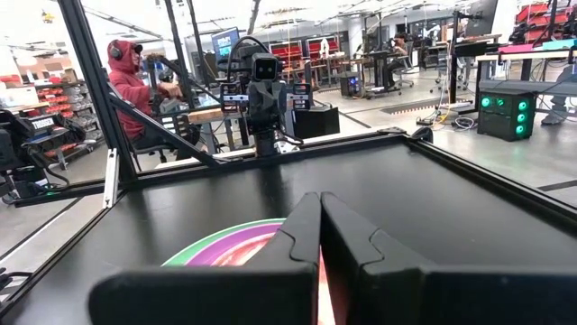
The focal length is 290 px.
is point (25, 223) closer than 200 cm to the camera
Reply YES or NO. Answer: NO
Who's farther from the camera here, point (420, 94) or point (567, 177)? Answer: point (420, 94)
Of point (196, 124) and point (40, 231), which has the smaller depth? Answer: point (196, 124)
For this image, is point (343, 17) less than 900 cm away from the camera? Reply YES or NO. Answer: YES
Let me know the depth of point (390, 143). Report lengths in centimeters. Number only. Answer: 80
